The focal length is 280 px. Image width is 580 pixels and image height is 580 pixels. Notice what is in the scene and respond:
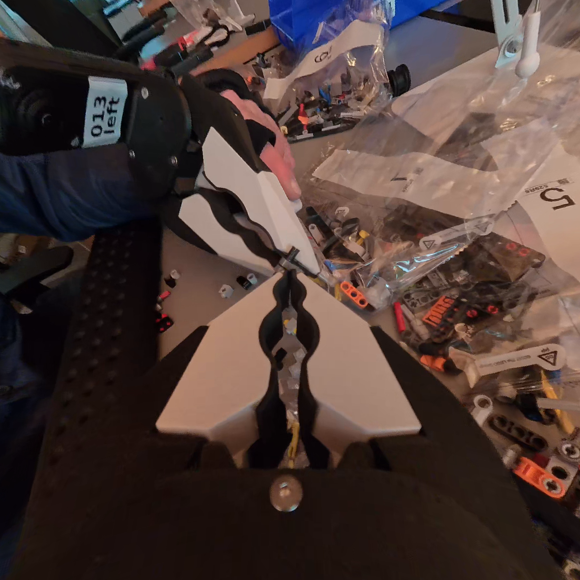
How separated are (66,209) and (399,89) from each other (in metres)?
0.426

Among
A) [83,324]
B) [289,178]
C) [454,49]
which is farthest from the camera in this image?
[454,49]

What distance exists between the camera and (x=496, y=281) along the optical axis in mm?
174

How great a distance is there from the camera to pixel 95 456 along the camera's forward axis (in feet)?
0.186

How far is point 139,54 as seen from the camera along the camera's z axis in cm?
106.8

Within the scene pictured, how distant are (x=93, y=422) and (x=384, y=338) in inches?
9.09

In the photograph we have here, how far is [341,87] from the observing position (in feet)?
1.221

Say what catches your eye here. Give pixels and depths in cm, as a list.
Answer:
- pin [290,256]: 16.0 cm

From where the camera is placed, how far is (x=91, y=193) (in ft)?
1.052

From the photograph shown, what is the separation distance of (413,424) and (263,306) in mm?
61

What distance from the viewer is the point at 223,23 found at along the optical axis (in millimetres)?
741

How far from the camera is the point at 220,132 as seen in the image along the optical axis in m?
0.162

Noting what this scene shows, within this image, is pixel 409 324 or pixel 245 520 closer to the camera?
pixel 245 520

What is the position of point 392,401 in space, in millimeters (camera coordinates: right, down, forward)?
(26, 29, 69)

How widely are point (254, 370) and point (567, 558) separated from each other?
13.4 centimetres

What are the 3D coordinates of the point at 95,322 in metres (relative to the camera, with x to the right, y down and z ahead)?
(-0.192, 0.033, 0.274)

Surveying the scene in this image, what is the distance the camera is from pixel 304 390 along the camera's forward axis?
74 millimetres

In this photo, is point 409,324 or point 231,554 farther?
point 409,324
